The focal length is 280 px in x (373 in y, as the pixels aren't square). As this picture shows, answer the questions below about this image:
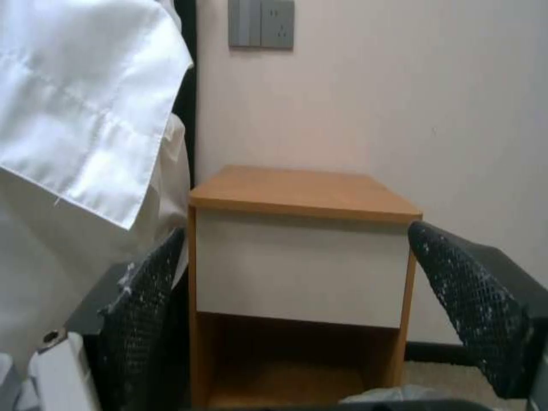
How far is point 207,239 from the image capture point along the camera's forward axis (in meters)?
0.482

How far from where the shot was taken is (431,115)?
2.466 feet

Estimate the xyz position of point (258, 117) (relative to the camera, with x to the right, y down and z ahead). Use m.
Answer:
(-0.045, -0.188, 0.765)

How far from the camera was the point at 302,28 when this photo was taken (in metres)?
0.721

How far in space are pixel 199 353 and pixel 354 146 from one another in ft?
1.819

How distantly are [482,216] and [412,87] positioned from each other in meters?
0.354

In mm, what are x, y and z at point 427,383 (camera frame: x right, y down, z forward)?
(444, 382, 804)

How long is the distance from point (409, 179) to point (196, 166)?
1.986ft

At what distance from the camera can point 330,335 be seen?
0.828 meters

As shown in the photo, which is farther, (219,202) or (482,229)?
(482,229)

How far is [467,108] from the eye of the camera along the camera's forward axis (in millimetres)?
744

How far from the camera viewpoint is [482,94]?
73.5 cm

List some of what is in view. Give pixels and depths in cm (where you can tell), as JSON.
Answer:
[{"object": "table", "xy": [302, 194]}, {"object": "wall socket", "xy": [261, 22], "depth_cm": 72.0}]

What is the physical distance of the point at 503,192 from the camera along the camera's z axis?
787 millimetres

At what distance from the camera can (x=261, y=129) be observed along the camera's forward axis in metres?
0.769

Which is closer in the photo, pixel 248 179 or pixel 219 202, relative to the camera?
pixel 219 202

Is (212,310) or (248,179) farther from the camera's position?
(248,179)

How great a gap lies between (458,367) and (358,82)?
0.731m
